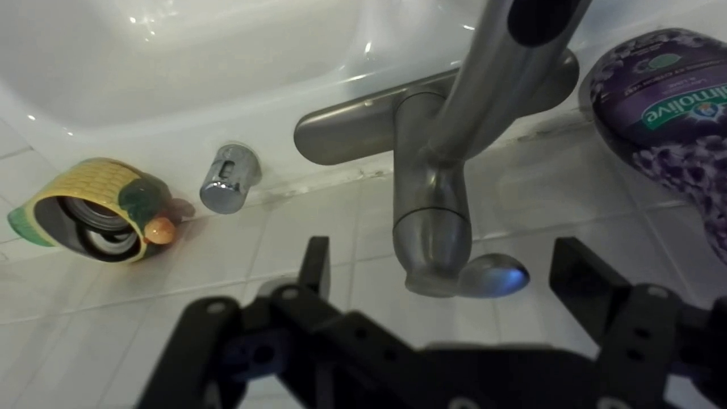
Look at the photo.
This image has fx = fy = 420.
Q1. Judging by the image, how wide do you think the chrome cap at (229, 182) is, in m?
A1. 0.041 meters.

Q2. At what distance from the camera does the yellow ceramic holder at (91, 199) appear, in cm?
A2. 40.3 centimeters.

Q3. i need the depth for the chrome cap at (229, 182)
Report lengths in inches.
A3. 15.0 inches.

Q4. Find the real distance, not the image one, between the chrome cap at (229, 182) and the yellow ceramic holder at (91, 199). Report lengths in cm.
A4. 14.2 centimeters.

